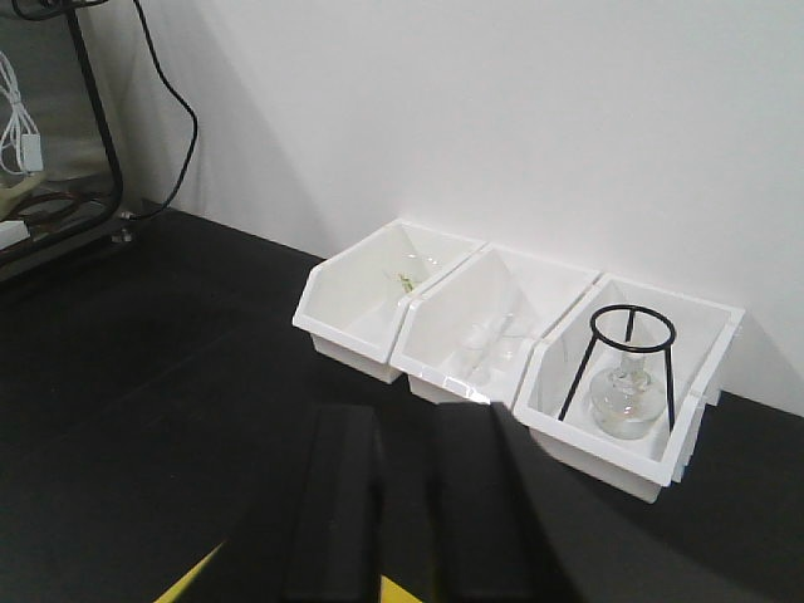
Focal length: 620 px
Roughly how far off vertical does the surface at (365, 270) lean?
8 degrees
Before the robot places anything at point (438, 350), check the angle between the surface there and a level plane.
82 degrees
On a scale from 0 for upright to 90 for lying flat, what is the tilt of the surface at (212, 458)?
90 degrees
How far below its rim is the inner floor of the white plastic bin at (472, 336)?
10.4 cm
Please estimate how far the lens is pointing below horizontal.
32 degrees
